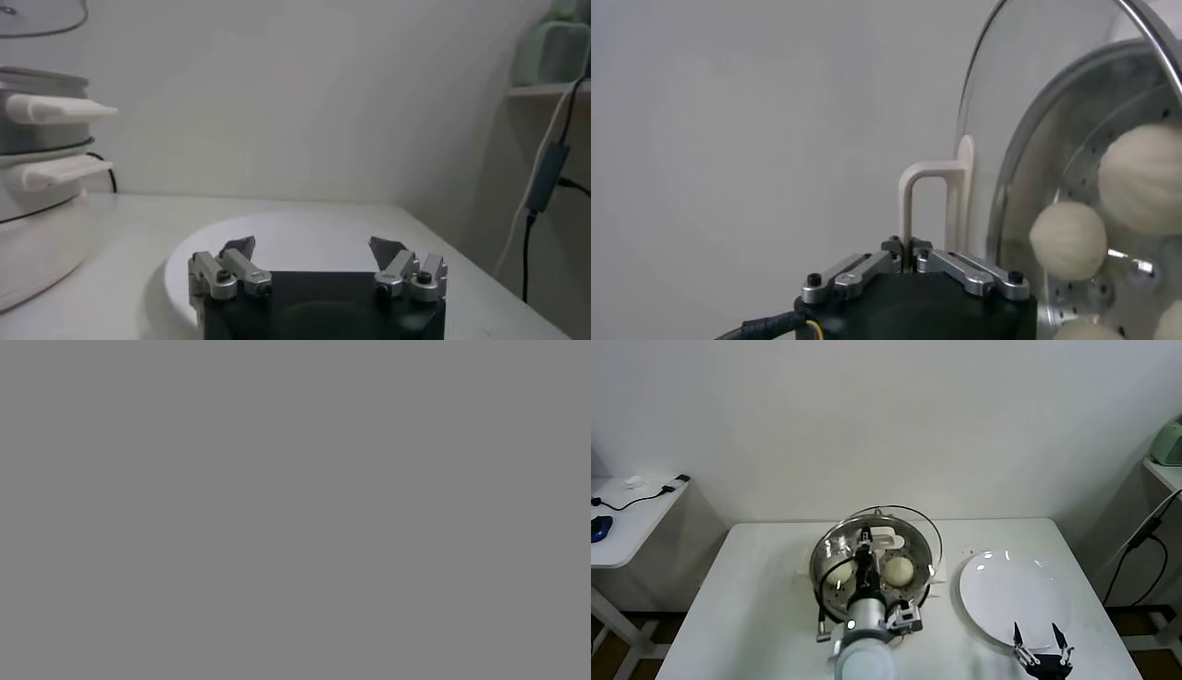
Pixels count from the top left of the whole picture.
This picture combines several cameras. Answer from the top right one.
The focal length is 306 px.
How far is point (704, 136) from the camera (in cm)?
58.3
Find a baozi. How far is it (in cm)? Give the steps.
Pixel: (1068, 240)
Edges: (1052, 274), (1086, 206)
Size in pixels = sqrt((1086 - 1052)**2 + (274 - 206)**2) = 76 px
Physical size ~ 7.4 cm
Depth = focal length * physical size / size in pixels = 306 * 7.4 / 76 = 29.8 cm
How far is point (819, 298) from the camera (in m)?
0.149
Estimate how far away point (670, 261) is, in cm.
61.2
